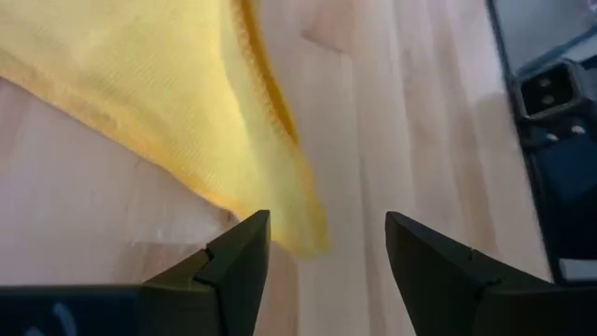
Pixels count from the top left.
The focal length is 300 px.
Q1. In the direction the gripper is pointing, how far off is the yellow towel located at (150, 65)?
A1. 69 mm

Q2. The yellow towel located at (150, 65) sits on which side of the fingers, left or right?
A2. left

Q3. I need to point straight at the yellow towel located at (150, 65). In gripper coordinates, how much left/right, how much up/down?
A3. 89 mm to the left, 53 mm up

